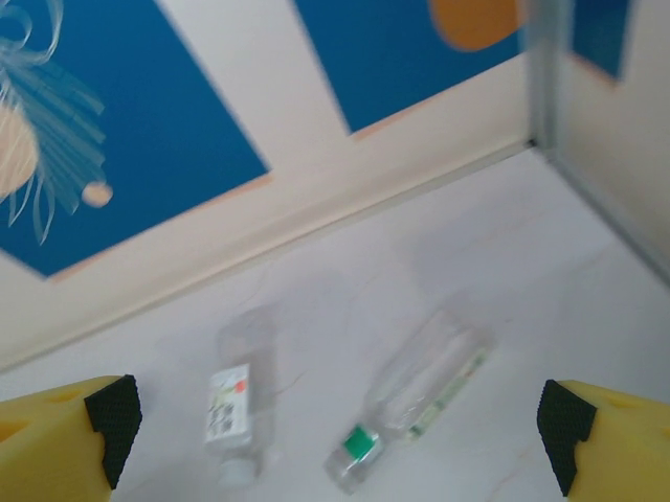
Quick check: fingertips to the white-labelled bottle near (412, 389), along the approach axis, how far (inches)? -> 10 inches
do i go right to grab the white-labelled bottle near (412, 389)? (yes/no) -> yes
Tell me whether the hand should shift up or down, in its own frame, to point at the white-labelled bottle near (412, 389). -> down
